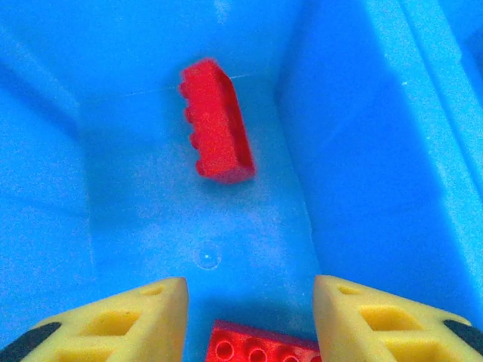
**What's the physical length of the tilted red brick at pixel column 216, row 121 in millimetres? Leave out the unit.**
71

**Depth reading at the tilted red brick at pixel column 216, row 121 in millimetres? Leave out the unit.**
158

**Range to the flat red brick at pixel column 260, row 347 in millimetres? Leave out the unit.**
142

